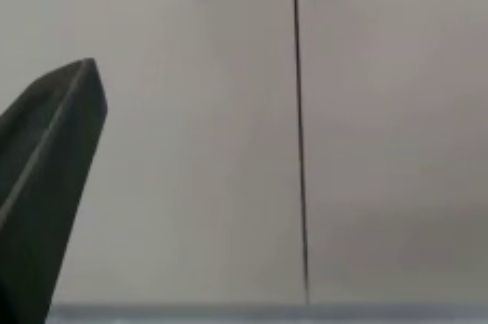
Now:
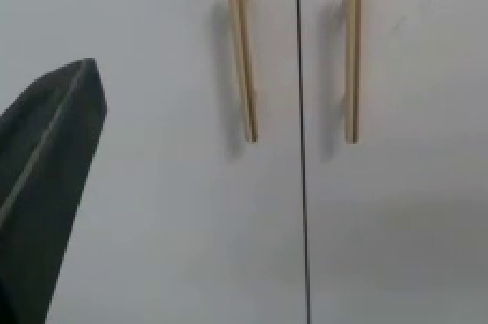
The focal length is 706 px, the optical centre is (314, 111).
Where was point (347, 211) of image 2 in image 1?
[348, 65]
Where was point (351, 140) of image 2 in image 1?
out of view
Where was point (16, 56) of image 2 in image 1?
out of view
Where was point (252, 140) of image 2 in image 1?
out of view
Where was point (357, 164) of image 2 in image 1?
out of view
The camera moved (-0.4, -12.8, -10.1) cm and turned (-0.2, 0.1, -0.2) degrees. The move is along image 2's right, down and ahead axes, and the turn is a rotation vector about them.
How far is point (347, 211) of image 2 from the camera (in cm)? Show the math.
In image 1: (348, 65)
Lens distortion: small
With the camera's turn undone = (348, 65) rotated by (0.2, -0.1, 0.2) degrees = (347, 63)
Parallax in y = 63 - 211 = -148 px
Pixels from centre = 63 - 111 = -48 px
Depth = (focal length * move down - pixels from centre * move ahead) / parallax = (706 * (-12.8) - (-48) * (-10.1)) / (-148) = (-9036.8 - 484.8) / (-148) = -9521.6 / (-148) = 64.3 cm
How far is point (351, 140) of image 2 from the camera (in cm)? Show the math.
In image 1: out of view, so can't triangulate
Depth: about 55.8 cm
